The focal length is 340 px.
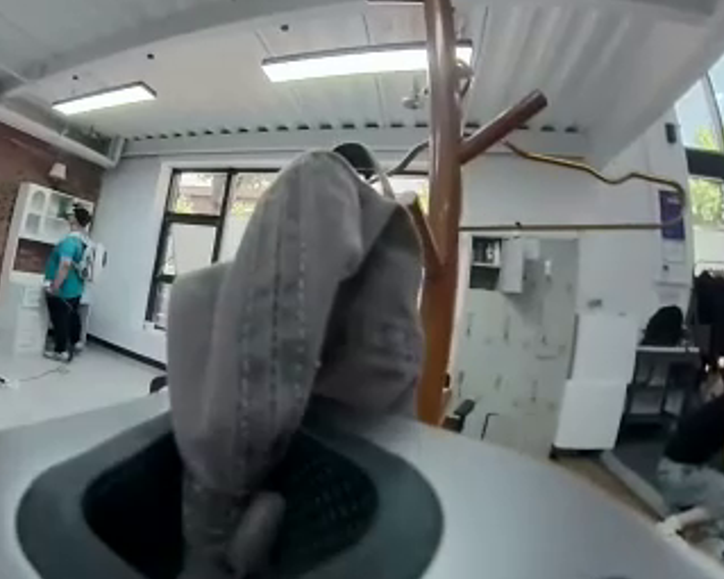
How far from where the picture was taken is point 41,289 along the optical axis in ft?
8.37

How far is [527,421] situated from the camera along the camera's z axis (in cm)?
262.7

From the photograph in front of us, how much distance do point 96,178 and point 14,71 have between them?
1.99 metres

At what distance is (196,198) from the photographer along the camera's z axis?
3.75 meters

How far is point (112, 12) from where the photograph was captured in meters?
1.32

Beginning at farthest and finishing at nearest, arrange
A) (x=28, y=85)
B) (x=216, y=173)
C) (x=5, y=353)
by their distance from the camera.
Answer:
(x=216, y=173), (x=5, y=353), (x=28, y=85)

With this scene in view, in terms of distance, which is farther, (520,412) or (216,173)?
(216,173)

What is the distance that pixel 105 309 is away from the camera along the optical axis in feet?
12.02

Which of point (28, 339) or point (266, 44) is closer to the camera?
point (266, 44)

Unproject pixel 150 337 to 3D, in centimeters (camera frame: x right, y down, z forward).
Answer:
(-247.2, 68.3, 365.2)

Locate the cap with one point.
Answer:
(289, 294)

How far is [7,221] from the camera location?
238.0 cm

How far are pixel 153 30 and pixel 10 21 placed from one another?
123.6 cm

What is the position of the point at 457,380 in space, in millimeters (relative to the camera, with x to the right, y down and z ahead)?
(722, 678, 2722)

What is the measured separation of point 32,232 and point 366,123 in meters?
3.87

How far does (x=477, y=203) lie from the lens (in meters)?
3.32

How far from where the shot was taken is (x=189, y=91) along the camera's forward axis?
244.9 cm

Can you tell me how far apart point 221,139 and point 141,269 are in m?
1.92

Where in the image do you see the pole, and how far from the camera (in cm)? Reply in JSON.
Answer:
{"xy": [439, 182], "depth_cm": 33.4}
